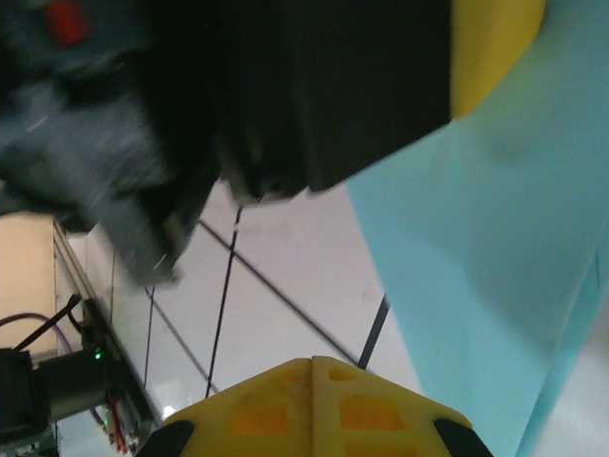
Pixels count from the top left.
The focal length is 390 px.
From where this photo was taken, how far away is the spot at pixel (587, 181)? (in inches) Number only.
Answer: 3.7
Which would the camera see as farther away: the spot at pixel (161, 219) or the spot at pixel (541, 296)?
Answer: spot at pixel (541, 296)
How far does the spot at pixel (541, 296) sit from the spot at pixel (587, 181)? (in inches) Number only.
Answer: 1.2
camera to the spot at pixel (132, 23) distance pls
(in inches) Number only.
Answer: 2.1
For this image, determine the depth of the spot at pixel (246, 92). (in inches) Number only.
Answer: 3.3
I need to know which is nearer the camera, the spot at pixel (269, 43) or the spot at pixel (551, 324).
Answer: spot at pixel (269, 43)
